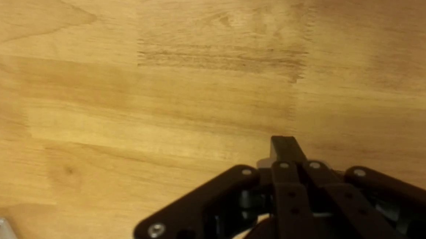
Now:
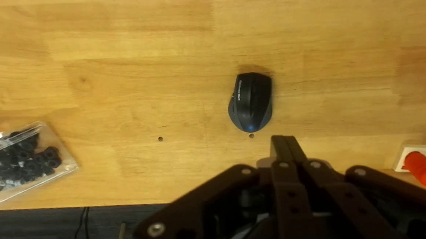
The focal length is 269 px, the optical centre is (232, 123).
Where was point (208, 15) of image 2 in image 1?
[285, 111]
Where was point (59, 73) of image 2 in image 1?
[38, 155]
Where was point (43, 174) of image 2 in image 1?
out of view
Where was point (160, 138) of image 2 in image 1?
out of view
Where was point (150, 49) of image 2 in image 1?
[180, 146]
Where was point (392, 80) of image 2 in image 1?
out of view
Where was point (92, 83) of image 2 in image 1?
[82, 177]
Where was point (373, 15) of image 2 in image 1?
out of view
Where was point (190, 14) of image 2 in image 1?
[255, 105]
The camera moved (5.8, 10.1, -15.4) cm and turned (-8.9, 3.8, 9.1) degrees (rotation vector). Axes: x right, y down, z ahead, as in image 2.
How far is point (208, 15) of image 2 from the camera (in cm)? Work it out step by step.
Same point in image 1: (285, 111)
Lens distortion: small
With the camera's turn undone = (285, 111) rotated by (8.9, -3.8, -9.1) degrees = (262, 62)
Parallax in x = 262 - 208 = 54 px
Pixels from centre = 262 - 232 = 30 px
Depth = (focal length · move right - pixels from centre · move ahead) / parallax = (269 · 5.8 - 30 · (-15.4)) / 54 = (1560.2 - (-462)) / 54 = 2022.2 / 54 = 37.4 cm
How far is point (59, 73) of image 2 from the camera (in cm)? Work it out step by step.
Same point in image 1: (38, 155)
Lens distortion: small
With the camera's turn undone = (38, 155) rotated by (8.9, -3.8, -9.1) degrees = (17, 147)
Parallax in y = 147 - 73 = 74 px
Pixels from centre = 147 - 123 = 24 px
Depth = (focal length · move down - pixels from centre · move ahead) / parallax = (269 · 10.1 - 24 · (-15.4)) / 74 = (2716.9 - (-369.6)) / 74 = 3086.5 / 74 = 41.7 cm
